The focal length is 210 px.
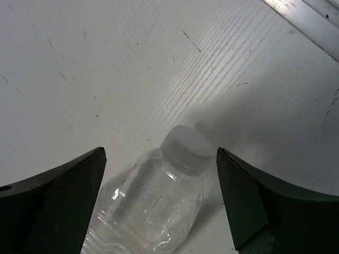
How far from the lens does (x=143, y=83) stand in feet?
0.702

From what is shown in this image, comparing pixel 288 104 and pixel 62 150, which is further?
pixel 62 150

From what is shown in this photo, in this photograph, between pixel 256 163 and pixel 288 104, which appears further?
pixel 256 163

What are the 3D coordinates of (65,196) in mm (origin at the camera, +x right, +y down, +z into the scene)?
(-47, 30, 92)

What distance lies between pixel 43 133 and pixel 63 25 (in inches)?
6.29

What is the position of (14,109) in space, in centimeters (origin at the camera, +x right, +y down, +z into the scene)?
(-24.7, -3.2, 32.7)

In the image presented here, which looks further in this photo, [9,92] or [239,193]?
[9,92]

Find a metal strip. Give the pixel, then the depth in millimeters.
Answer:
(312, 24), 143 millimeters

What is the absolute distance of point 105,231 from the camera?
0.305 meters

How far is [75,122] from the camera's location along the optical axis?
0.274m

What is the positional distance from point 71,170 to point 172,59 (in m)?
0.138

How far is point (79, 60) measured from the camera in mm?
243

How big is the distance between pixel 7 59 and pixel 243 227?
0.372 m

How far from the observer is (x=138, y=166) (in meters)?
0.246

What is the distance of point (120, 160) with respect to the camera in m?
0.257

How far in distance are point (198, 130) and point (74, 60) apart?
0.557 ft

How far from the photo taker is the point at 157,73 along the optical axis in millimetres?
205

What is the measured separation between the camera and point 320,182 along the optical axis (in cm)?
16.7
